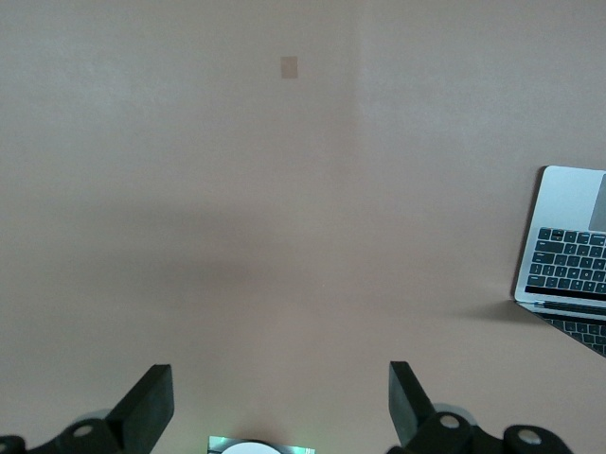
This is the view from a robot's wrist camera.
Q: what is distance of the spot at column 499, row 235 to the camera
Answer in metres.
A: I'd estimate 0.551 metres.
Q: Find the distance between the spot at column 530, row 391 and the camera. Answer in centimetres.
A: 60.4 centimetres or so.
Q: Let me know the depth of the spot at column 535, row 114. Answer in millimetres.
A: About 511 millimetres.
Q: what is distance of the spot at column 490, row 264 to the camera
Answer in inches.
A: 22.1 inches, roughly.
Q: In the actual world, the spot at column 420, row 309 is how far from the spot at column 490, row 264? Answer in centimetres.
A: About 12.7 centimetres.
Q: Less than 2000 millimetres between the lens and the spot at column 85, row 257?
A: yes
